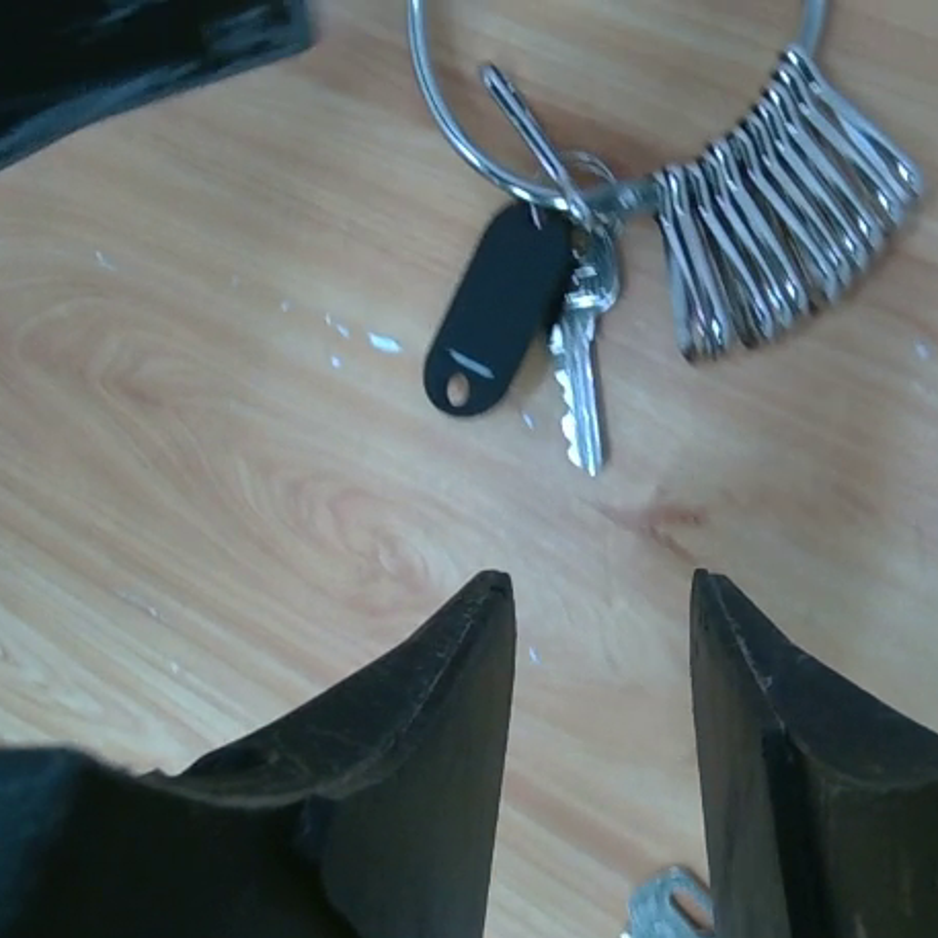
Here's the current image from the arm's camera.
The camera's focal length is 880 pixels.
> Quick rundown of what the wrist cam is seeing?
The open dark gripper jaws are over a light wood-grain surface. Ahead of them is a big metal ring holding a key, a dark tag and a bunch of metal clips, with part of another metal object near the right jaw. A dark, shiny object is cut off at the top left.
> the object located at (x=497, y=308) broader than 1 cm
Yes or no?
yes
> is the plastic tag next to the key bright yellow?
No, that tag is black or very dark.
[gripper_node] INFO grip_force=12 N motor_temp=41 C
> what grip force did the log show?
12 N
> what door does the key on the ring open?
Can't tell from the photo.
